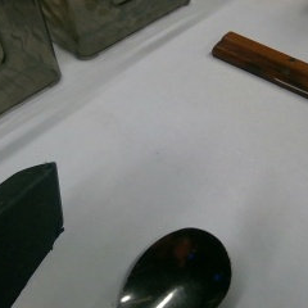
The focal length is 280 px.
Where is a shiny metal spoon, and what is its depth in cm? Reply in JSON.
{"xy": [176, 269], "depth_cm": 11.7}
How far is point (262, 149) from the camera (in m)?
0.18
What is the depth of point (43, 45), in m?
0.18
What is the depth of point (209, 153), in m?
0.17
